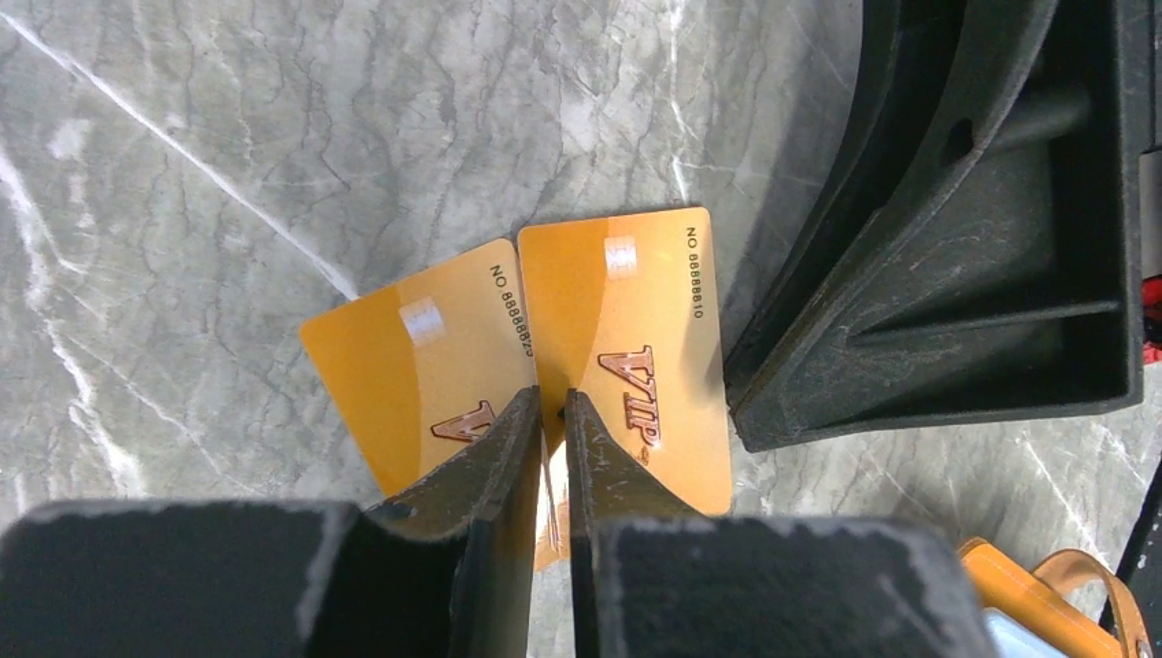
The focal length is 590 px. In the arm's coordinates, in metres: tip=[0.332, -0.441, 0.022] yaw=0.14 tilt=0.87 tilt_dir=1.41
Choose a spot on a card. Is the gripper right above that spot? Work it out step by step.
Card: pixel (615, 270)
Spot straight below the gripper: (547, 397)
Gap right in the image: about 0.017 m
Gap up in the image: about 0.033 m
Image right, in the arm's axes = (cos(yaw), sin(yaw)) = (cos(0.14), sin(0.14)) = (0.990, 0.140)
Image up, in the arm's axes = (-sin(yaw), cos(yaw)) = (-0.140, 0.990)
Move = gap right * image right + gap up * image up = 0.017 * (0.990, 0.140) + 0.033 * (-0.140, 0.990) = (0.012, 0.035) m
Goal = tip + move = (0.332, -0.441) + (0.012, 0.035) = (0.344, -0.406) m
Length of the move = sqrt(0.012^2 + 0.035^2) = 0.037 m
Lined up (within 0.02 m)? 0.037 >= 0.02, so no
